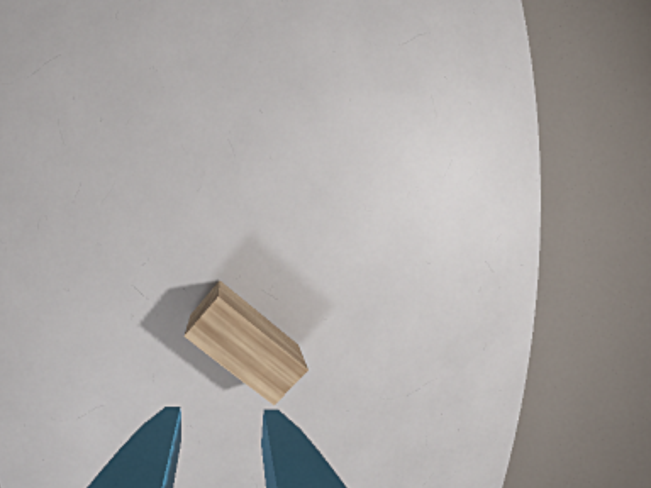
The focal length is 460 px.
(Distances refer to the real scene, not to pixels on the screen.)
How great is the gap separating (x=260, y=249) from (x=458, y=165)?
0.215 metres

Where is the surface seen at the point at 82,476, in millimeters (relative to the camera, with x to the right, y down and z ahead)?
(-265, 262, 410)

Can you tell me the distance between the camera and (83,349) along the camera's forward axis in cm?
39.4

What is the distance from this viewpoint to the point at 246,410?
0.436 meters

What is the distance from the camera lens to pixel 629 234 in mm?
1623

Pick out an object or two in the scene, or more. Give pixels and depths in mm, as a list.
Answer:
- block (246, 343): 363 mm

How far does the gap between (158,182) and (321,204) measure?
150 millimetres

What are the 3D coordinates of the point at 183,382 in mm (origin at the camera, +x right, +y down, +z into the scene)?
(-137, 137, 419)

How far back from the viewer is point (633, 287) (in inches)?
65.58

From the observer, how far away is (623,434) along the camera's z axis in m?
1.805

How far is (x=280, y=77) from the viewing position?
40.0 cm

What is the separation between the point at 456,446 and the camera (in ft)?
1.629

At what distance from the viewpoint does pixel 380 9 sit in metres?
0.410
